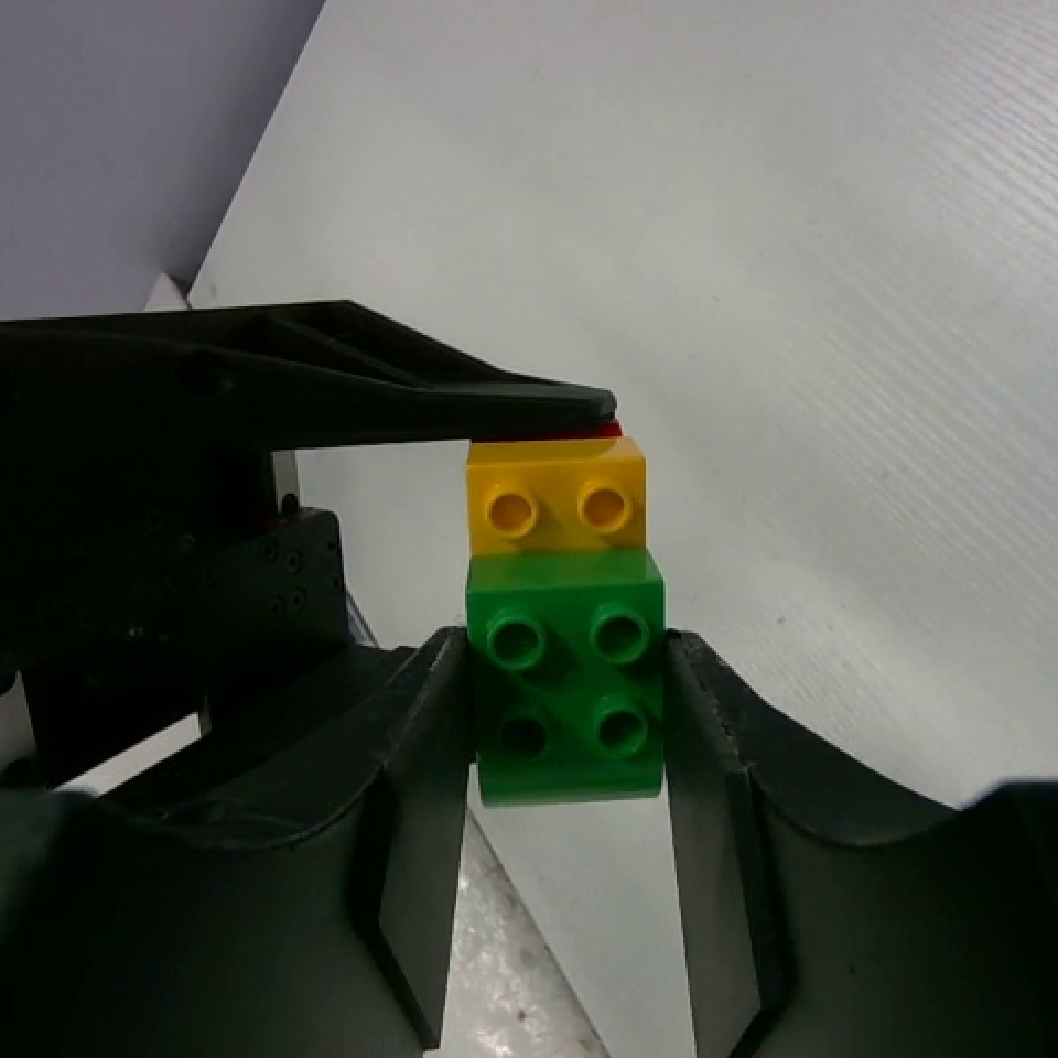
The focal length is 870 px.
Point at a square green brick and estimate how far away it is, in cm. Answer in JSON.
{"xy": [563, 627], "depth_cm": 13.8}
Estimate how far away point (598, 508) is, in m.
0.152
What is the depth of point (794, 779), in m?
0.082
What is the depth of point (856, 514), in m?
0.323
